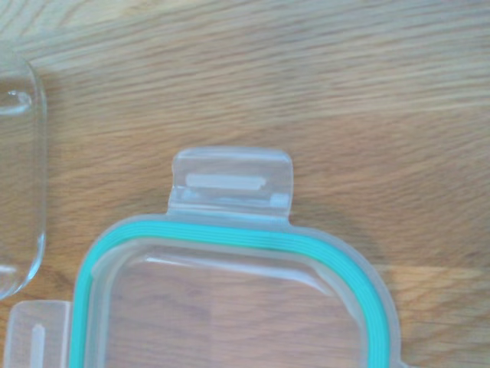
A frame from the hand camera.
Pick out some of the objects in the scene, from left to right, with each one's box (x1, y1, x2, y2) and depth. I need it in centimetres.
clear plastic container lid: [0, 46, 46, 299], 21.7 cm
clear plastic container lid: [4, 147, 407, 368], 17.5 cm

